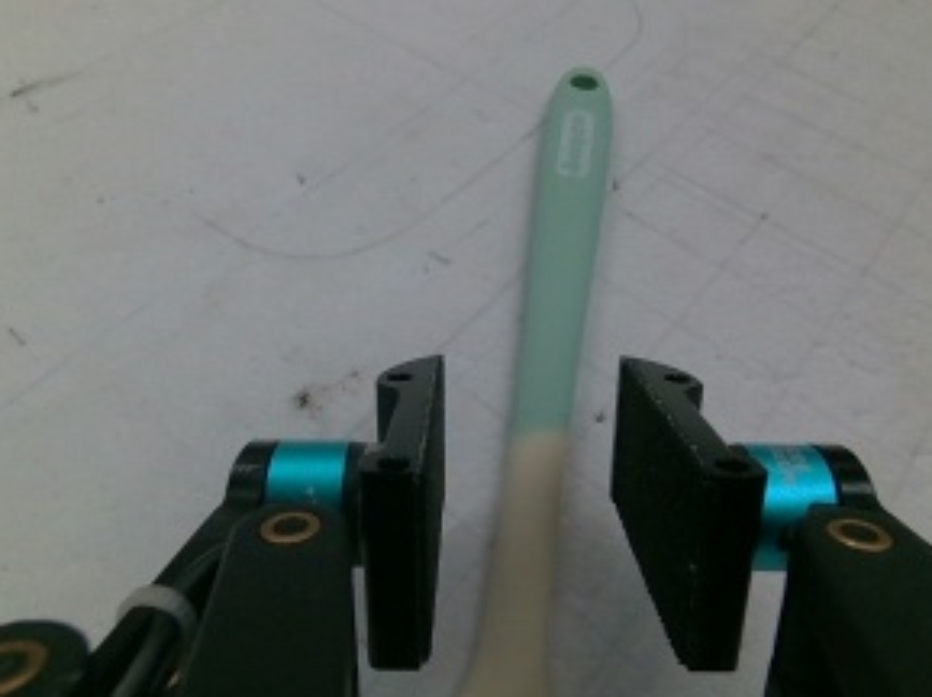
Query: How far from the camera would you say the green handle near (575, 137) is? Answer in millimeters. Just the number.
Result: 159
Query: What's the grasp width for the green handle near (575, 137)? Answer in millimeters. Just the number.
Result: 13
